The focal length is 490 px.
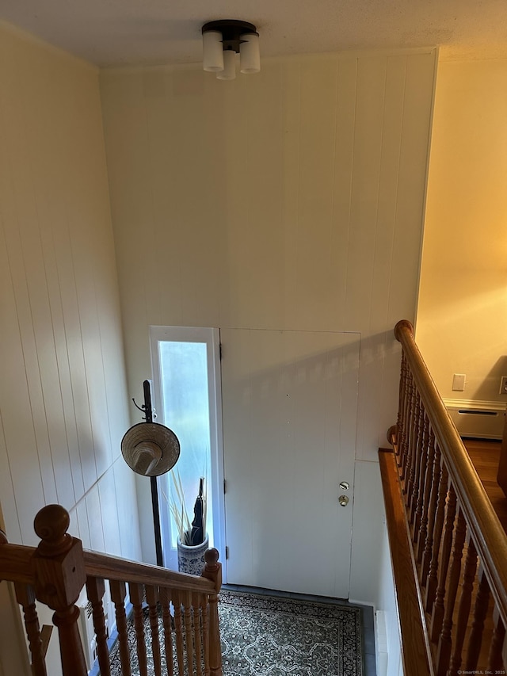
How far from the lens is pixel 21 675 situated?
5.52 feet

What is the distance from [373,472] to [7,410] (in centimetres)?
211

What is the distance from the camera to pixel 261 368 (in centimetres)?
302

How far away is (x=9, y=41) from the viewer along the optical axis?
2.00 metres

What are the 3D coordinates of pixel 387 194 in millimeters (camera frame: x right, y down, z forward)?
(718, -767, 2623)

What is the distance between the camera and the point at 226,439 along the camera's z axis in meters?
3.20

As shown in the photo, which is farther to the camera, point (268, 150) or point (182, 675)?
point (268, 150)

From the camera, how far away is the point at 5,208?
78.6 inches

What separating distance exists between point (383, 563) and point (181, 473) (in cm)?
142

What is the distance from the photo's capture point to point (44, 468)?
2.29 metres

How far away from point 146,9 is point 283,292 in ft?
5.00

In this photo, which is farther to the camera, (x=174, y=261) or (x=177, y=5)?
(x=174, y=261)

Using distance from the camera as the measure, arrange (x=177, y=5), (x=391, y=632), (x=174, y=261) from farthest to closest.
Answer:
(x=174, y=261) > (x=391, y=632) > (x=177, y=5)

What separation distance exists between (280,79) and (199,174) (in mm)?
652

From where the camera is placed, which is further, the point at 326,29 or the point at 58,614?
the point at 326,29

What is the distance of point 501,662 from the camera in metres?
1.03

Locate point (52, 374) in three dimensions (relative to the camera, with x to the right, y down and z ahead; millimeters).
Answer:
(-959, 174, 2342)

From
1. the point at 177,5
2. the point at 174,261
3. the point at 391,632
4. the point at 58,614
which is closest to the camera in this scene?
the point at 58,614

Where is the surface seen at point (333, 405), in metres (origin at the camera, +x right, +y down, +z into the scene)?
(0.49, 0.41, 3.01)

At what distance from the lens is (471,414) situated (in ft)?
10.2

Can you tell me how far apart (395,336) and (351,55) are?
1.47 metres

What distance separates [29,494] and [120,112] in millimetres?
2048

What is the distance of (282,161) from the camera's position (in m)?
2.68
